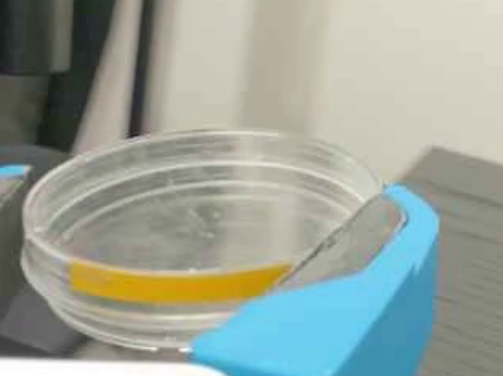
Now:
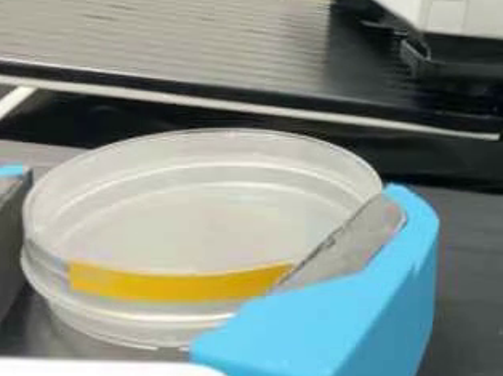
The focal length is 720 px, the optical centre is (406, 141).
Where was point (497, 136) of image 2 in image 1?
out of view
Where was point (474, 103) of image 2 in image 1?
out of view
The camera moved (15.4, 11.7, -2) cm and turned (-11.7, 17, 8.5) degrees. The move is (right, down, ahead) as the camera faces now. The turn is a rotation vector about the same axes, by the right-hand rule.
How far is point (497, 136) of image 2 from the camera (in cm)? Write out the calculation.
Match in image 1: out of view, so can't triangulate
Depth ~ 42.2 cm
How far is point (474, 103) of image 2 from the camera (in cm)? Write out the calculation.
Match in image 1: out of view, so can't triangulate
Depth ~ 43.3 cm
